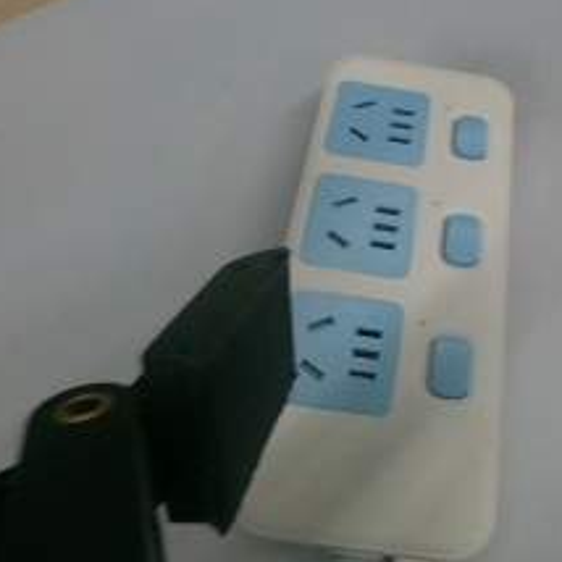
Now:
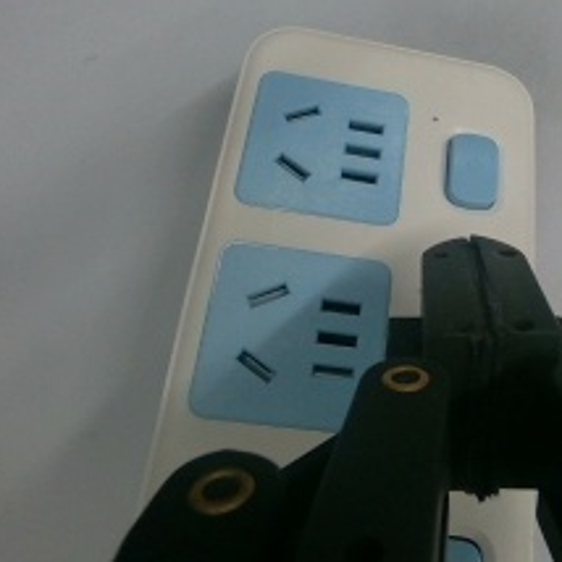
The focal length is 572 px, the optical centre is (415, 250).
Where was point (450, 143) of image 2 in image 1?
[457, 120]
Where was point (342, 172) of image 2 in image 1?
[389, 137]
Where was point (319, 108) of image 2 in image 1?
[374, 101]
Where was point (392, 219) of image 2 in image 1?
[419, 163]
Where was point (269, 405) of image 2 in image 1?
[345, 261]
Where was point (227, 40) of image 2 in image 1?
[313, 69]
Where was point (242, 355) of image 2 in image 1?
[330, 235]
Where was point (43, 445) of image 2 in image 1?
hidden
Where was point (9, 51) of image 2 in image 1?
[180, 77]
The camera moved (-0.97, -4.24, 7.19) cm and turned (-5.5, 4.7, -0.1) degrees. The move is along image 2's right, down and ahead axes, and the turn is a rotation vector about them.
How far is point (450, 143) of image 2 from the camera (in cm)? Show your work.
Same point in image 1: (457, 120)
Lens distortion: small
Without the rotation = (457, 120) rotated by (5.5, -4.7, 0.1) degrees = (411, 61)
Disparity in y = 61 - 143 = -82 px
Pixels from centre = 61 - 250 = -189 px
Depth = (focal length * move down - pixels from centre * move ahead) / disparity = (572 * (-4.24) - (-189) * 7.19) / (-82) = (-2425.28 - (-1358.91)) / (-82) = -1066.37 / (-82) = 13.0 cm
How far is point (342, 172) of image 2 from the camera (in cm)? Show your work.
Same point in image 1: (389, 137)
Lens distortion: small
Without the rotation = (389, 137) rotated by (5.5, -4.7, 0.1) degrees = (341, 77)
Disparity in y = 77 - 172 = -95 px
Pixels from centre = 77 - 250 = -173 px
Depth = (focal length * move down - pixels from centre * move ahead) / disparity = (572 * (-4.24) - (-173) * 7.19) / (-95) = (-2425.28 - (-1243.87)) / (-95) = -1181.41 / (-95) = 12.4 cm
